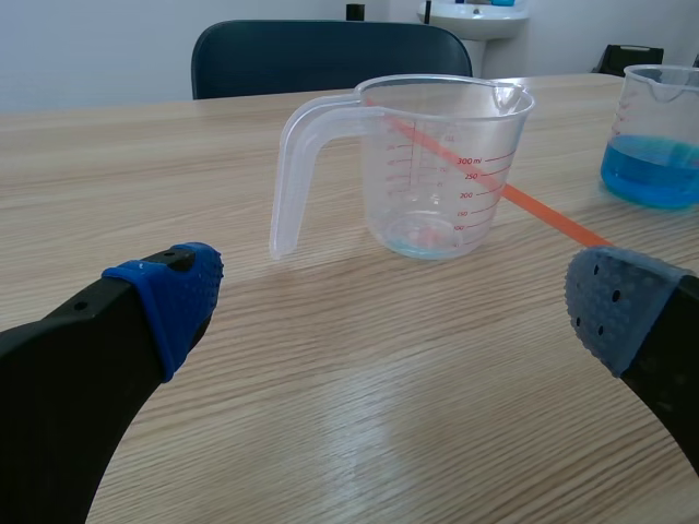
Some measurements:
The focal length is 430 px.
Q1. does the spot at (283, 285) exceed 57 centimeters in distance from the camera
(Y/N)
A1. N

Q2. Which is farther out, the spot at (110, 28) or the spot at (391, 130)?
A2. spot at (110, 28)

Q3. Okay, the spot at (388, 439) versus the spot at (163, 39): which one's closer to the camera?
A3. spot at (388, 439)

Q4. From this vantage point, how far off is the spot at (649, 383)? Measure in centimetres.
A4. 8.4

